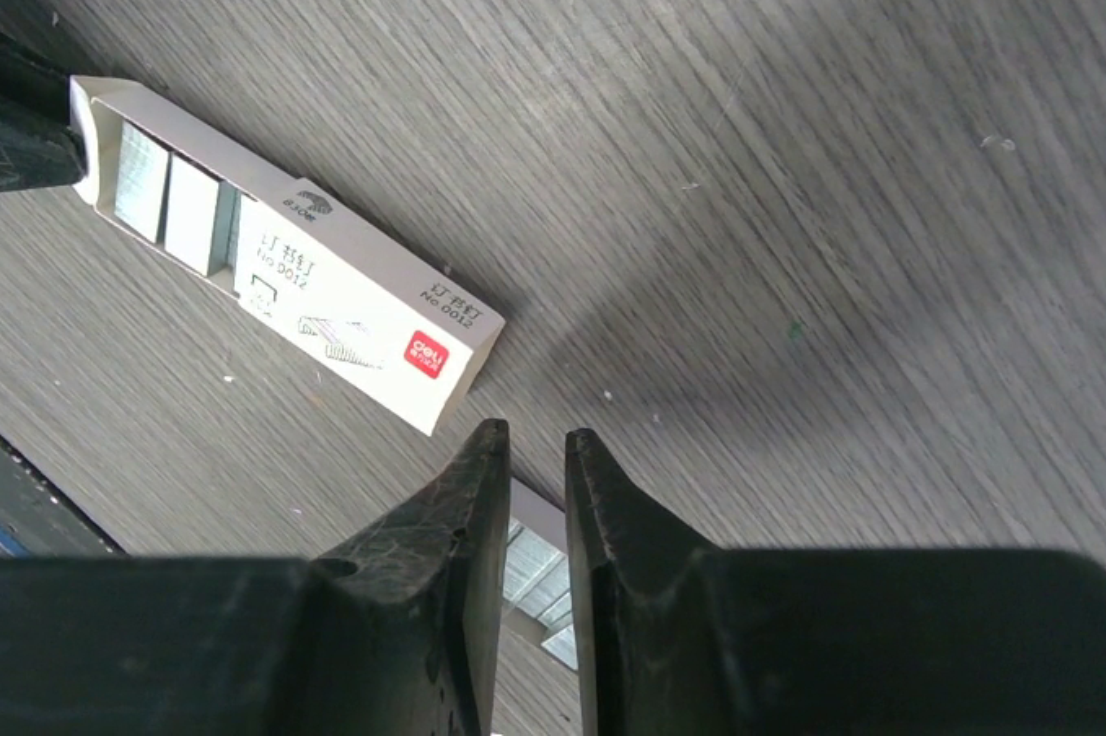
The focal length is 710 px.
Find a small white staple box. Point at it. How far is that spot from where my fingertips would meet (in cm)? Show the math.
Where the fingertips would meet: pixel (534, 439), depth ≈ 14.9 cm
Small white staple box: pixel (324, 279), depth ≈ 14.4 cm
Ahead = object depth − fingertip depth = 14.4 − 14.9 = -0.5 cm
Right of the fingertips ≈ -4.3 cm
Down from the fingertips ≈ -3.3 cm
Total distance = √(ahead² + right² + down²) = √((-0.5)² + (-4.3)² + (-3.3)²) = 5.4 cm
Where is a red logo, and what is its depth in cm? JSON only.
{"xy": [425, 354], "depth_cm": 14.4}
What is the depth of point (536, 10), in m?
0.12
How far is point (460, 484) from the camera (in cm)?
10.5
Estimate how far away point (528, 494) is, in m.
0.18
